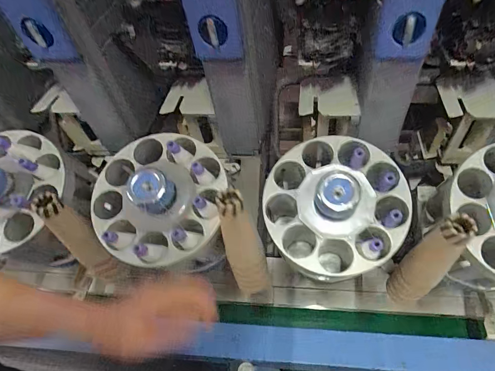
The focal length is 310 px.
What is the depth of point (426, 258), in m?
0.489
